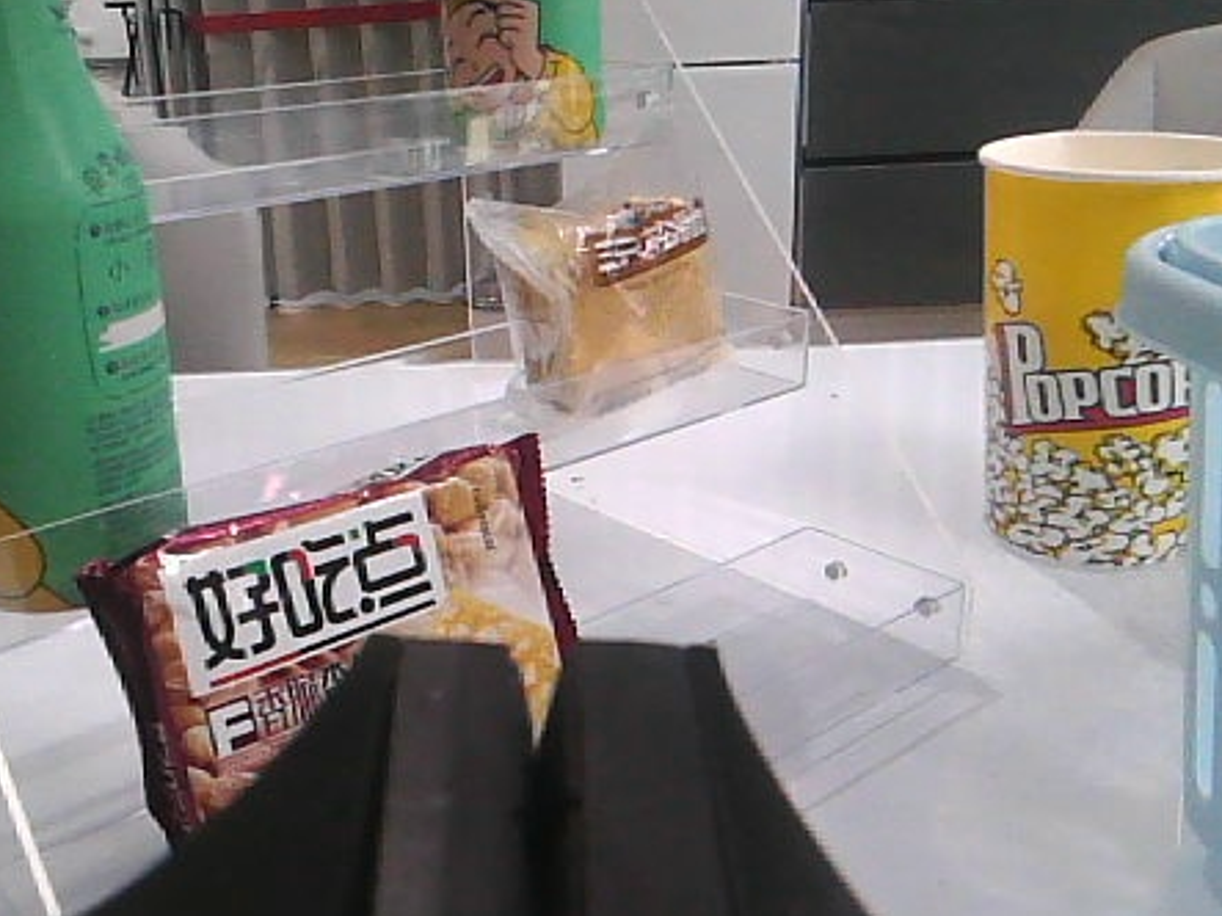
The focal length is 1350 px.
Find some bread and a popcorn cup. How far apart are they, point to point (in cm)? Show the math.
Bread: pixel (611, 302), depth ≈ 48.3 cm
Popcorn cup: pixel (1093, 340), depth ≈ 56.0 cm
Gap in the image plane ≈ 20.3 cm
Depth gap = 56.0 − 48.3 = 7.7 cm
Straight-line distance = √(gap in the image plane² + depth gap²) = √(20.3² + 7.7²) = 21.7 cm
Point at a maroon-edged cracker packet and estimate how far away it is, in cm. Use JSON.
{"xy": [337, 616], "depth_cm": 36.9}
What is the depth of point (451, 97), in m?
0.500
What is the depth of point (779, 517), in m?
0.674
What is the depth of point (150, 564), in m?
0.343
